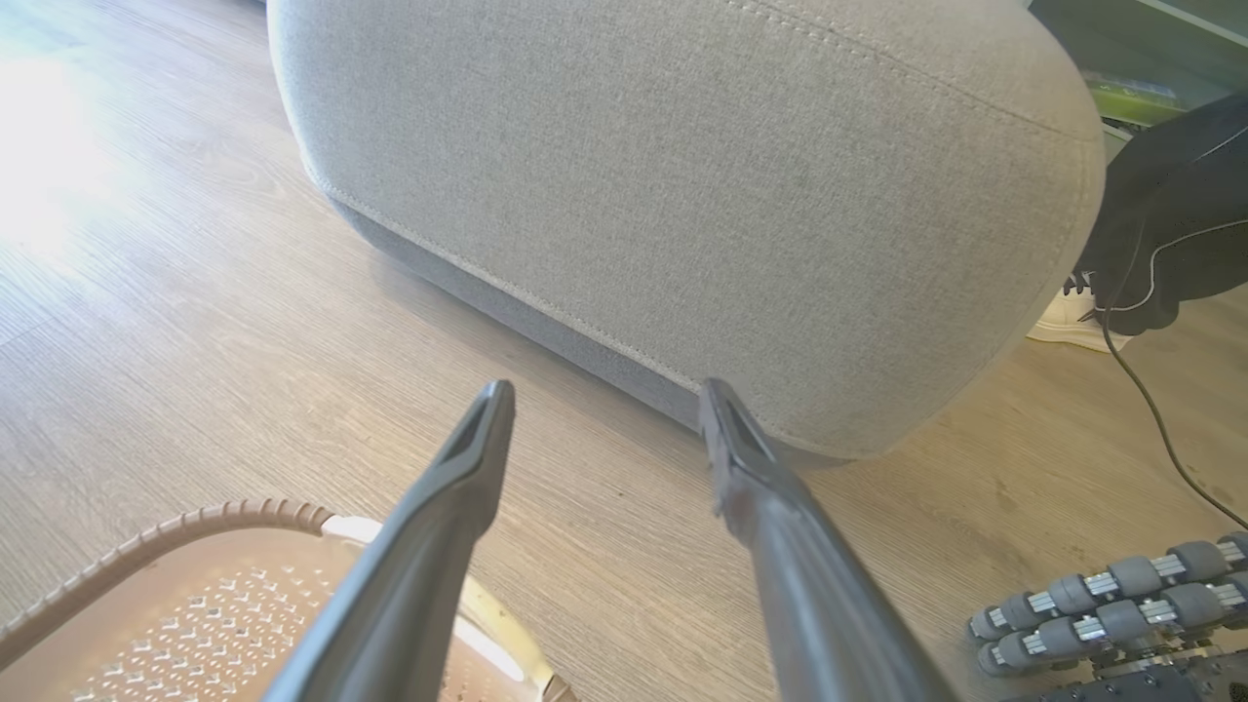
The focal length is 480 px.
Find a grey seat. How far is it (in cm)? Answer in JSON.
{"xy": [760, 193], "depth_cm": 25.0}
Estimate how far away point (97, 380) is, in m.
0.368
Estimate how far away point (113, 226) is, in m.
0.474
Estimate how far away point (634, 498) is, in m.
0.410
